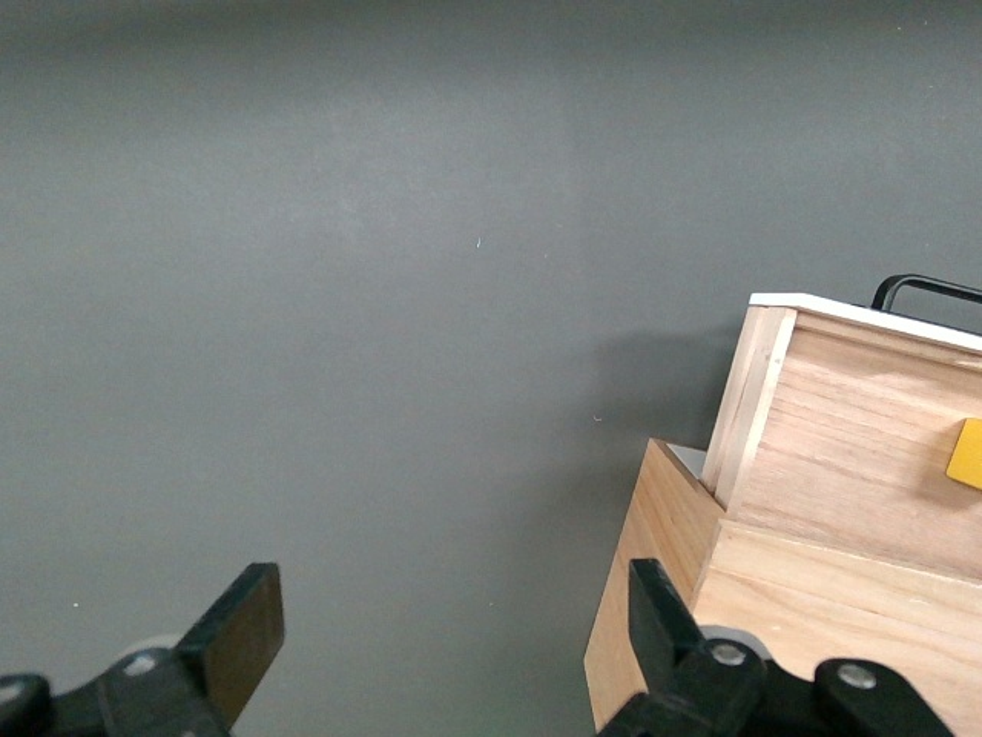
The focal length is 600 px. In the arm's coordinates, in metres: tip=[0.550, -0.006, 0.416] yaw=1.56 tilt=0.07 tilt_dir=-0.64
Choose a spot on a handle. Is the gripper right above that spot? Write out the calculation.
Handle: pixel (892, 284)
Spot straight below the gripper: (503, 375)
Offset right in the picture ≈ 0.277 m
Offset up in the picture ≈ 0.084 m
Picture right, in the arm's axes = (cos(yaw), sin(yaw)) = (cos(1.56), sin(1.56)) = (0.011, 1.000)
Picture up, in the arm's axes = (-sin(yaw), cos(yaw)) = (-1.000, 0.011)
Move = offset right · picture right + offset up · picture up = 0.277 · (0.011, 1.000) + 0.084 · (-1.000, 0.011) = (-0.081, 0.278) m
Target = tip + move = (0.550, -0.006) + (-0.081, 0.278) = (0.469, 0.272) m
Distance to move = √((-0.081)² + 0.278²) = 0.290 m
Lined up (within 0.02 m)? 0.290 ≥ 0.02, so no
